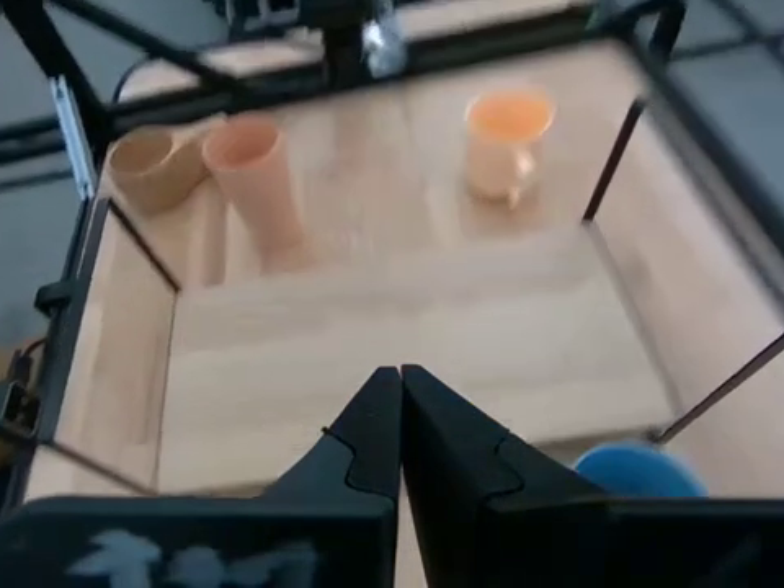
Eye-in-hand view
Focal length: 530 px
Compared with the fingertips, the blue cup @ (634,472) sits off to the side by 167 millimetres to the right.
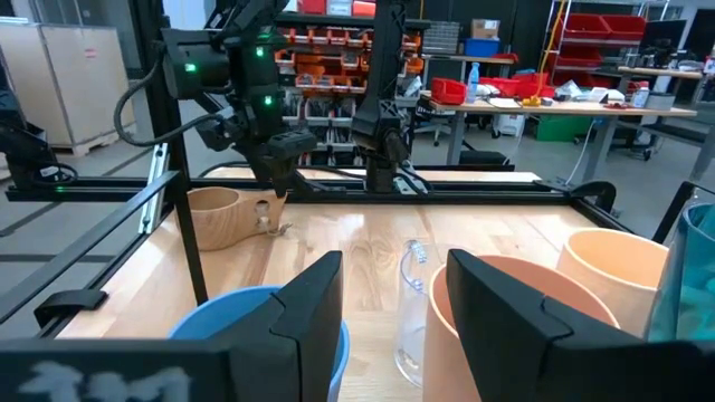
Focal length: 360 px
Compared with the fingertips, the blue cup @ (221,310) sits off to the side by 80 millimetres to the left.
